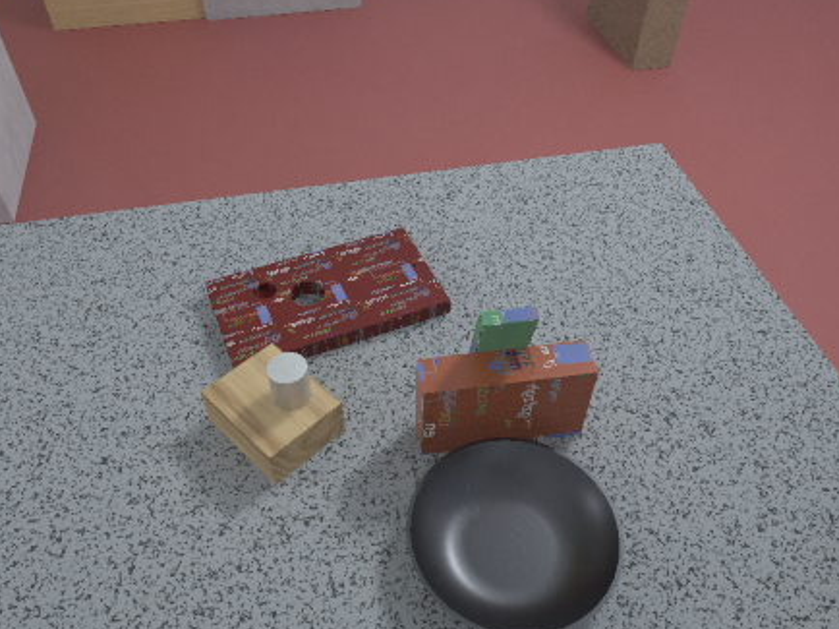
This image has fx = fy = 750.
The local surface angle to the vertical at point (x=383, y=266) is 90 deg.
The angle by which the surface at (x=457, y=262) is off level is 0 deg.
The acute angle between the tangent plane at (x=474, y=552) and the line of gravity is 90 deg.
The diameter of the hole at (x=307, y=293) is 3.2 cm.
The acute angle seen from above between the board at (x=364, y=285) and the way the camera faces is 65 deg.
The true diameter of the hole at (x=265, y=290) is 2.1 cm.
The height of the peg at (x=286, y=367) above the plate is 3.4 cm.
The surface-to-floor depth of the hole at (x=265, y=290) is 0.9 cm.
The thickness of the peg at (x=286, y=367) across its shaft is 3.0 cm.
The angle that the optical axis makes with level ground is 47 deg.
